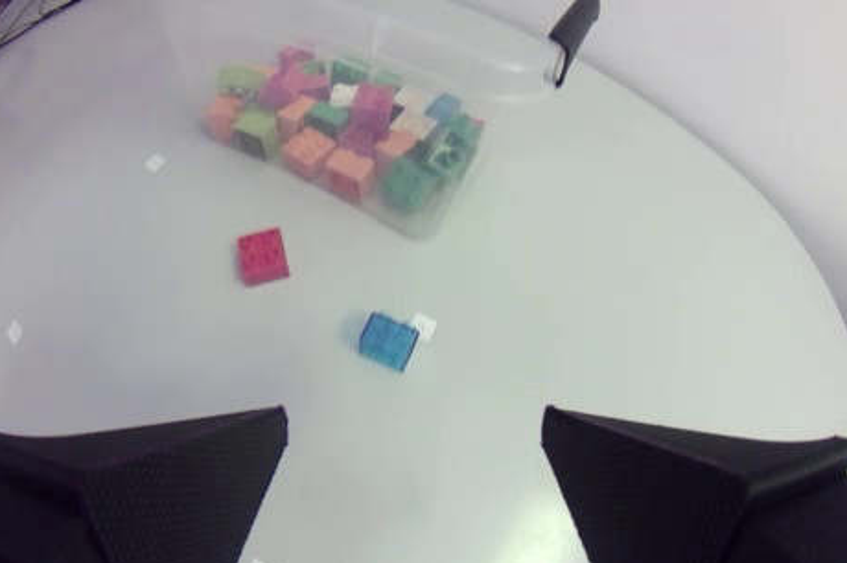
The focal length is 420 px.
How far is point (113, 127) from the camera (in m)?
0.318
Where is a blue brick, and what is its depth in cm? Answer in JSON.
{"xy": [389, 337], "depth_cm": 24.6}
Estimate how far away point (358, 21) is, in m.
0.144
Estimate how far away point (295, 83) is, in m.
0.211
